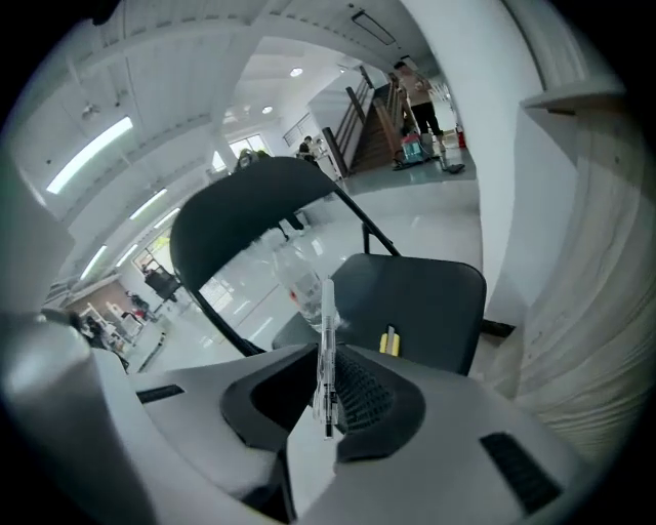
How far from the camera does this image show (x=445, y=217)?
1.123 meters

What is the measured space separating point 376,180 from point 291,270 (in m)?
2.237

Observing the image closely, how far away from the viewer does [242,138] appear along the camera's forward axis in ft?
10.060

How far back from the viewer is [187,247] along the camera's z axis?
24.2 cm

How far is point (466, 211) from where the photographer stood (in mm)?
1038

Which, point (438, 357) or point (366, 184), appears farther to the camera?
point (366, 184)

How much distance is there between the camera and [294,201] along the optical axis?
0.364 metres

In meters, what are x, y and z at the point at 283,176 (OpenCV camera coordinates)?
(-0.117, -0.234, 0.362)

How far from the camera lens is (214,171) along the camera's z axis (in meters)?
2.708

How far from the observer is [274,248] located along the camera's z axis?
225 mm

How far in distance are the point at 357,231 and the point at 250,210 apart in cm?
144.2

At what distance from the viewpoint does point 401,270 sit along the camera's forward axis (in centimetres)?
37.1

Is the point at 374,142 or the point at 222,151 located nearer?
the point at 222,151

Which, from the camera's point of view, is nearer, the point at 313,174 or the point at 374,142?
the point at 313,174

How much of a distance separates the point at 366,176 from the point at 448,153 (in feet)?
4.662

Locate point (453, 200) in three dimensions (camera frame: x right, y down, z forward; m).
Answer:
(1.089, -0.577, 1.070)

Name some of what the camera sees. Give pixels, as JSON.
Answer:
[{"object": "pen", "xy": [327, 354]}]

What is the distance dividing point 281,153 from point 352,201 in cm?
478.9
